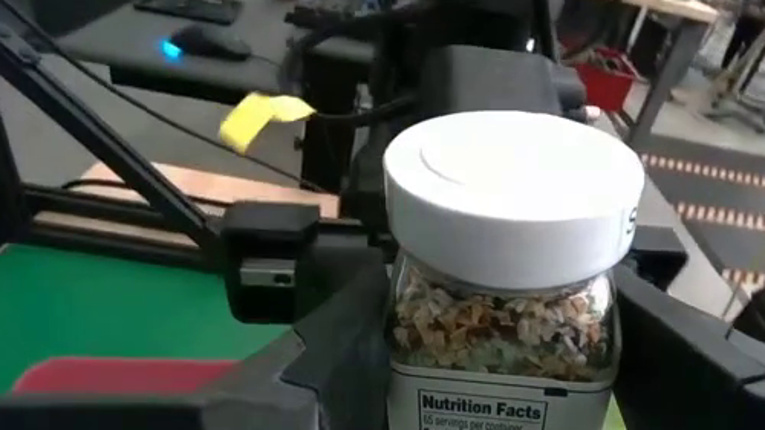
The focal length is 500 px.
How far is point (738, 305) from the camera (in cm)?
212.0
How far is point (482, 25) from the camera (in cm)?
20.4
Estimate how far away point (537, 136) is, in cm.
8.6
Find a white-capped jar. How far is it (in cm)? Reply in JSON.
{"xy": [517, 184], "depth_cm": 7.4}
